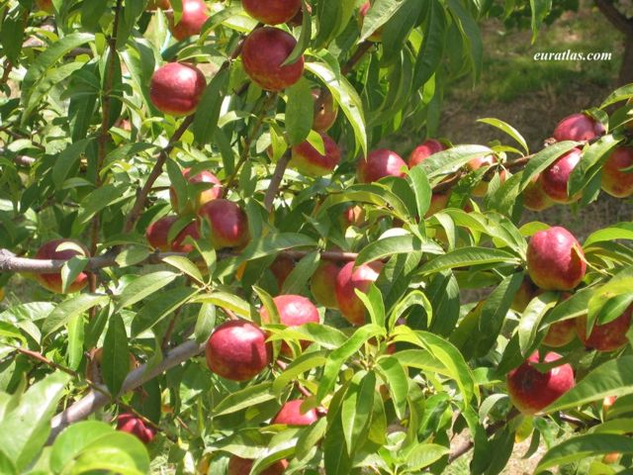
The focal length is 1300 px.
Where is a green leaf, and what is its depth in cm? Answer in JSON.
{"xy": [468, 259], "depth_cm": 119.9}
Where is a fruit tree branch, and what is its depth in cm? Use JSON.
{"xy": [128, 386], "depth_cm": 135.9}
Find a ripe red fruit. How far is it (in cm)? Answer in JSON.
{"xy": [538, 384], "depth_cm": 128.9}
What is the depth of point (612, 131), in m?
1.308
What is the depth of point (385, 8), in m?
1.230
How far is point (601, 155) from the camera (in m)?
1.281
